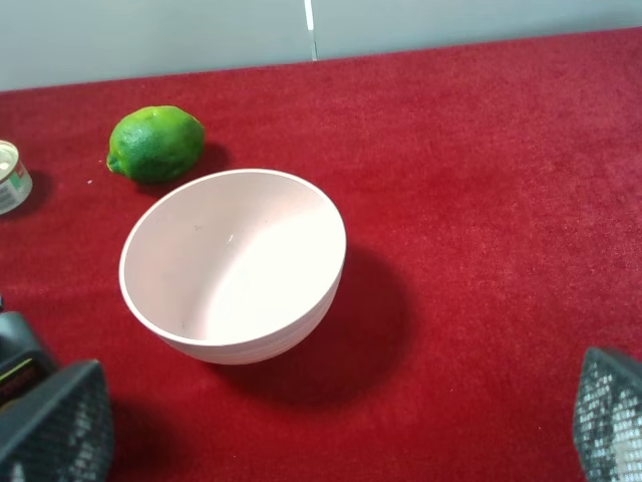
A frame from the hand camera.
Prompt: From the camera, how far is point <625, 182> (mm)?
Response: Approx. 507 mm.

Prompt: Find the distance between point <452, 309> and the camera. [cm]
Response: Approx. 44.1 cm.

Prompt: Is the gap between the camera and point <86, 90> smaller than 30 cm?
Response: No.

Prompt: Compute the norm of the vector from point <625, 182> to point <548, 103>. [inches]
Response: Approx. 4.4 in.

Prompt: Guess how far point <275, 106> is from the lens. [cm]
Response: Approx. 60.4 cm.

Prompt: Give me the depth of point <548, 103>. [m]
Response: Approx. 0.576 m.

